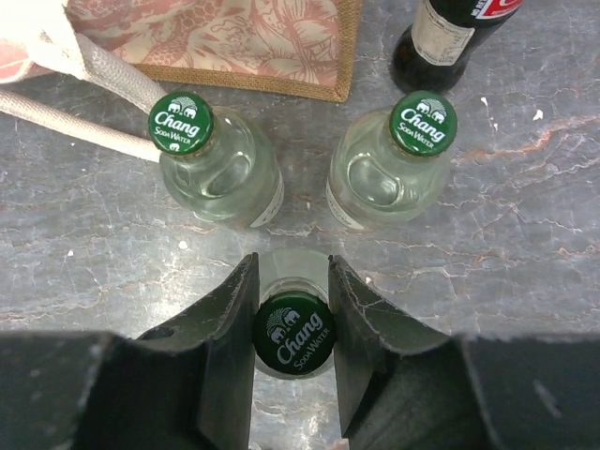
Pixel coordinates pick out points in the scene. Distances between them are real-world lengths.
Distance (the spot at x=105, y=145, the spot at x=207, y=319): 26.8 cm
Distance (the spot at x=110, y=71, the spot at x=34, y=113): 15.2 cm
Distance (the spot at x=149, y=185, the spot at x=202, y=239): 6.7 cm
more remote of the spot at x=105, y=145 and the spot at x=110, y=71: the spot at x=105, y=145
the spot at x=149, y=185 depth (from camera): 31.5 cm
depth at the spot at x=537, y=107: 31.2 cm
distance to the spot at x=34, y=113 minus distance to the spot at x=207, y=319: 17.5 cm
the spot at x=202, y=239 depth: 30.9 cm
